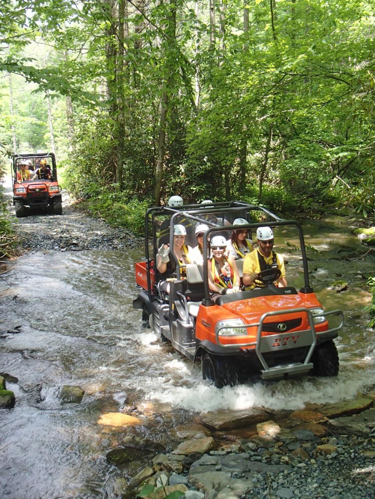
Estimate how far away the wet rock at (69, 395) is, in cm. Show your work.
Edge pixels: (58, 394), (84, 394)
Physical size ≈ 31.0 cm
Size in the image = 84 - 58 = 26 px
Focal length ≈ 450 px
Distance from the camera = focal length * physical size / size in the image = 450 * 31.0 / 26 = 536.5 cm
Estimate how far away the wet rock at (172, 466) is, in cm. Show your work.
Edge pixels: (162, 463), (184, 468)
Physical size ≈ 18.7 cm
Size in the image = sqrt((184 - 162)^2 + (468 - 463)^2) = 23 px
Distance from the camera = focal length * physical size / size in the image = 450 * 18.7 / 23 = 365.9 cm
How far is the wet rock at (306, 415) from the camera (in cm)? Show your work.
Edge pixels: (290, 414), (327, 419)
Physical size ≈ 38.4 cm
Size in the image = sqrt((327 - 290)^2 + (419 - 414)^2) = 37 px
Distance from the camera = focal length * physical size / size in the image = 450 * 38.4 / 37 = 467.0 cm
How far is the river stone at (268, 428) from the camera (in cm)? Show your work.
Edge pixels: (256, 429), (281, 429)
Physical size ≈ 23.9 cm
Size in the image = 281 - 256 = 25 px
Distance from the camera = focal length * physical size / size in the image = 450 * 23.9 / 25 = 430.2 cm
